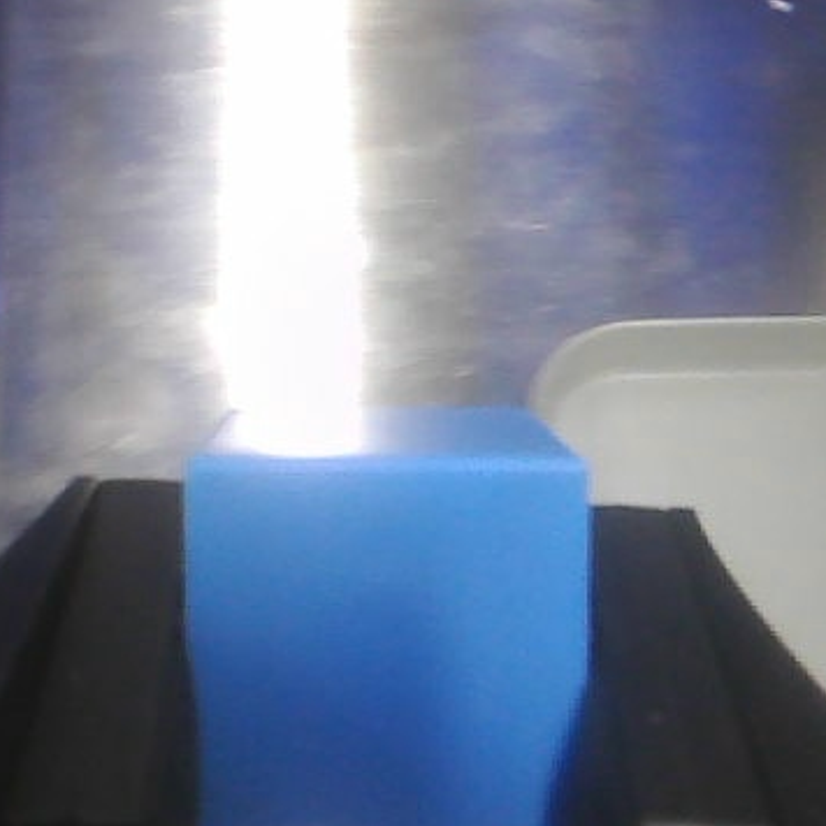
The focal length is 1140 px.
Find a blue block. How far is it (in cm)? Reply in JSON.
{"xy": [388, 592], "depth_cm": 9.4}
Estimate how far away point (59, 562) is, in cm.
9.8
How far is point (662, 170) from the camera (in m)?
0.362
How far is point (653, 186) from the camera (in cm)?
35.9
